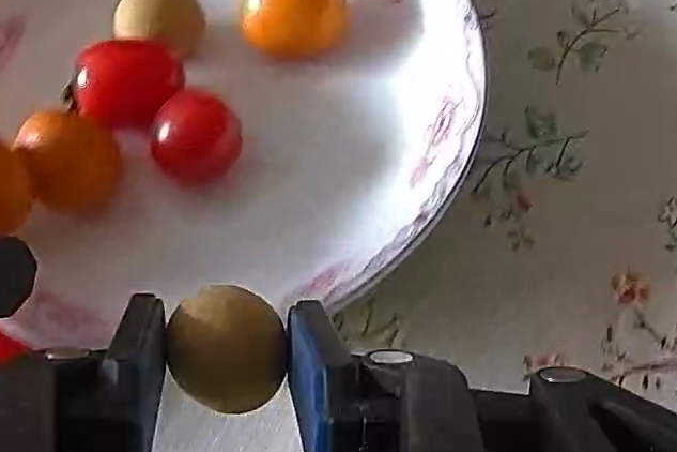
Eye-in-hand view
- Would a person carrying the white floral plate located at [359, 145] over to the small tan longan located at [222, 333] have to move it toward the right or the left side of the photo?
- Left
- Compared with 1.9 inches, is the cherry tomato located at [199, 135] narrower? Reply YES or NO.
- YES
- Which is it in the photo: is the cherry tomato located at [199, 135] to the left or to the right of the white floral plate located at [359, 145]?
- Left
- which way does the white floral plate located at [359, 145] move in the image to get to the small tan longan, up or down?
- Down
- If the smooth orange fruit located at [294, 14] had to go to where the small tan longan located at [222, 333] is, what would the move be in the camera's left/right, up/down and forward/back directions?
- Left by 1 inch, then down by 3 inches, then back by 4 inches
- To put the cherry tomato located at [199, 135] at the small tan longan, which way in the frame must it move? Answer with up or down.
- Down
